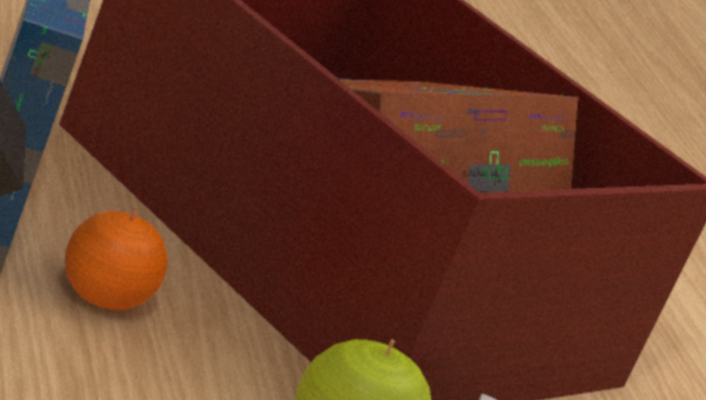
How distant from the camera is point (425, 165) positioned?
4.198 feet

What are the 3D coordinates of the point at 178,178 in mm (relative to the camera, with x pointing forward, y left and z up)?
(1444, 122, 15)

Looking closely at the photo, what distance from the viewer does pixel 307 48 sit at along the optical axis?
1.657 m

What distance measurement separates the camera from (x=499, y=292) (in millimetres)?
1321

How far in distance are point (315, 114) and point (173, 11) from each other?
6.25 inches

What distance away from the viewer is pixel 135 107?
1.475m

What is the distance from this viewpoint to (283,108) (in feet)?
4.487

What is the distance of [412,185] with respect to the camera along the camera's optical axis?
1.288 m

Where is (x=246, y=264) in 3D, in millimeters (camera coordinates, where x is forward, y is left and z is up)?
(1397, 72, -44)

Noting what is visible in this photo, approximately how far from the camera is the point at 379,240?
130.9cm

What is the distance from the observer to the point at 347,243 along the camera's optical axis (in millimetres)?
1329

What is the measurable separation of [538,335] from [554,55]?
80.5cm

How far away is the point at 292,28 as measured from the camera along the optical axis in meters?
1.633

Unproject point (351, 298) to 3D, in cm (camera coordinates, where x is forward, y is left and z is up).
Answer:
(132.8, 0.1, -6.3)
